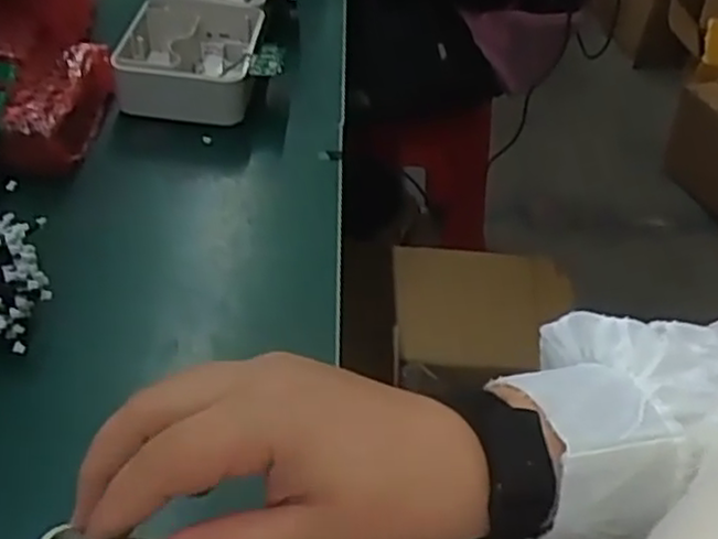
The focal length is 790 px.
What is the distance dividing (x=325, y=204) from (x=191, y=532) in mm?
314

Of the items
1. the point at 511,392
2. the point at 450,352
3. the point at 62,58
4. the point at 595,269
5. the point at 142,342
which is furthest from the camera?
the point at 595,269

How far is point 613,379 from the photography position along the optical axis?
32.6cm

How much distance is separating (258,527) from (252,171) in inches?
13.43

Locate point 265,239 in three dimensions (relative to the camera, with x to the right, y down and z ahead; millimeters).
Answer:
(-59, -19, 502)

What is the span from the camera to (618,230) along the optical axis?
1737 mm

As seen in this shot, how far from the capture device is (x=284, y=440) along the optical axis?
25.2 centimetres

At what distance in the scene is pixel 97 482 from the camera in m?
0.275

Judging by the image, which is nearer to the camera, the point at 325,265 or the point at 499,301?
the point at 325,265

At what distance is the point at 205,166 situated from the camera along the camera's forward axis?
570mm

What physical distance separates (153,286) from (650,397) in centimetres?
27.9

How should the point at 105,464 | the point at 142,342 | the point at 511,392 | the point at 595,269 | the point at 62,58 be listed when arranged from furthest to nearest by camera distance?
the point at 595,269
the point at 62,58
the point at 142,342
the point at 511,392
the point at 105,464

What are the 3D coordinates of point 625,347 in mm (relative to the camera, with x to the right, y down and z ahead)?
(111, 33, 331)

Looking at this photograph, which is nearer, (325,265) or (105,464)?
(105,464)

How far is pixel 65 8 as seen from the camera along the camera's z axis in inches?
22.16

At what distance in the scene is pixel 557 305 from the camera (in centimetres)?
99.5

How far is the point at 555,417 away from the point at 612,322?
63 mm

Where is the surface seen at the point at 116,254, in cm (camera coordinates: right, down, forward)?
(-14.5, -0.9, 47.4)

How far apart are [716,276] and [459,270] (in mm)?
879

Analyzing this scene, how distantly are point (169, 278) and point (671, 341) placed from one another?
0.915 ft

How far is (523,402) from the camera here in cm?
30.2

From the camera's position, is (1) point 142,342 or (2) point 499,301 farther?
(2) point 499,301

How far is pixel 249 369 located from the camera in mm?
273
